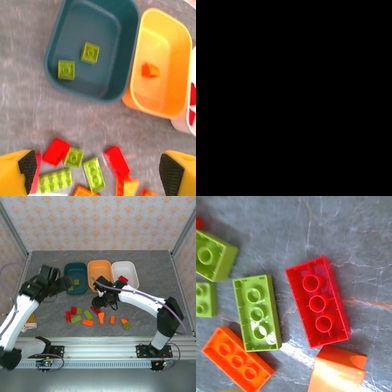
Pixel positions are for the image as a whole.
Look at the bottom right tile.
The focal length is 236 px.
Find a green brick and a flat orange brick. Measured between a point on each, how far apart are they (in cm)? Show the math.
Green brick: pixel (257, 312), depth ≈ 20.4 cm
Flat orange brick: pixel (237, 361), depth ≈ 21.6 cm
Gap in the image plane ≈ 5.0 cm
Depth gap = 21.6 - 20.4 = 1.2 cm
Distance = √(gap in the image plane² + depth gap²) = √(5.0² + 1.2²) = 5.1 cm
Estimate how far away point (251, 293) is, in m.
0.201
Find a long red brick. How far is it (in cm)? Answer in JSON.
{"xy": [318, 301], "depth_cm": 18.1}
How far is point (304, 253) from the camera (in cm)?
19.4
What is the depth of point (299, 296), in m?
0.180
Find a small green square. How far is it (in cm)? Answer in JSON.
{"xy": [209, 254], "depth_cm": 19.5}
